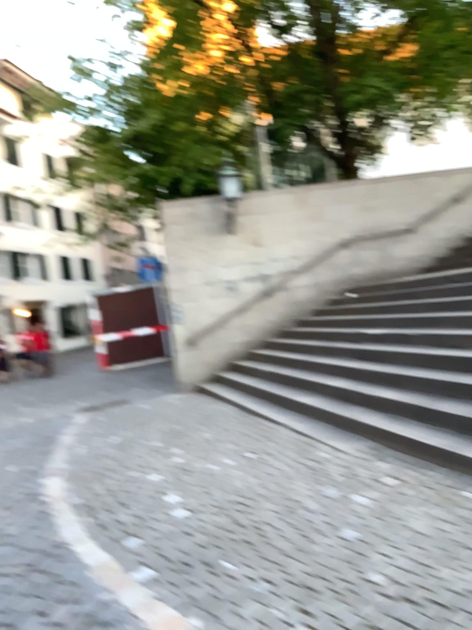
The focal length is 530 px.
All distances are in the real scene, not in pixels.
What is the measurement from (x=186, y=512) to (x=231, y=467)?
0.73 meters

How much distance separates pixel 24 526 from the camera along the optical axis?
384 centimetres

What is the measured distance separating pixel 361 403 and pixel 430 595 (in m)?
2.72

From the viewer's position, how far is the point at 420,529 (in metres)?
2.89

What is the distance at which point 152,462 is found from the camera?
478 cm

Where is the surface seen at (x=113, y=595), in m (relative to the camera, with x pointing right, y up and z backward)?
(-0.64, -1.50, -2.77)

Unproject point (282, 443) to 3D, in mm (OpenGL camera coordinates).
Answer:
(423, -1192, -4684)

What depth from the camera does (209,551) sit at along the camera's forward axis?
3.05 meters

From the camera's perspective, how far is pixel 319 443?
4578 millimetres

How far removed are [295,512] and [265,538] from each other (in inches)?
14.0

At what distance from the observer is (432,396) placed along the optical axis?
15.2 ft

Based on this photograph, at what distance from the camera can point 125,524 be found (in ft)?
12.0

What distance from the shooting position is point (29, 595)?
2.90 metres

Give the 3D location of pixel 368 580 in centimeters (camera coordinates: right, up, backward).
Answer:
(62, -126, -245)

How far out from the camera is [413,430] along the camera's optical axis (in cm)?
418
